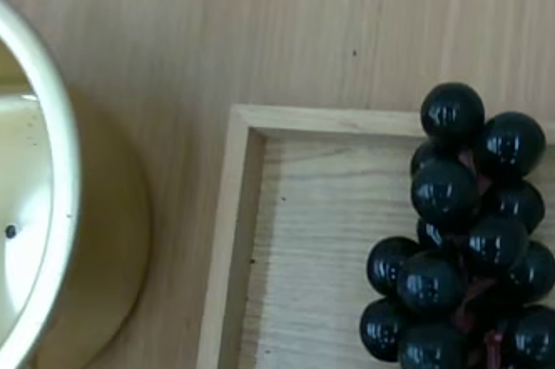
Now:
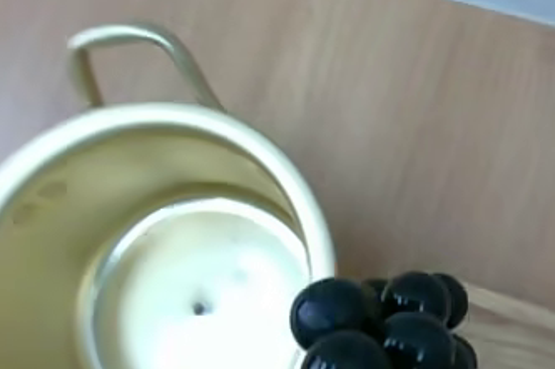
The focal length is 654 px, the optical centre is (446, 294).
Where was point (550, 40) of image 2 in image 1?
out of view
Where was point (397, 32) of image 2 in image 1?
out of view
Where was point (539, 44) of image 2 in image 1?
out of view
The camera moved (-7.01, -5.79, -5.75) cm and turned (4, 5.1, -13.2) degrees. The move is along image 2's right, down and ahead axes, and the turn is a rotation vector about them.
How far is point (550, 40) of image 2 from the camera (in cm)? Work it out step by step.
Match in image 1: out of view, so can't triangulate
Depth by eye ≈ 31.3 cm
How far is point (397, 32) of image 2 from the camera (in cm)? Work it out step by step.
Match in image 1: out of view, so can't triangulate
Depth by eye ≈ 31.6 cm
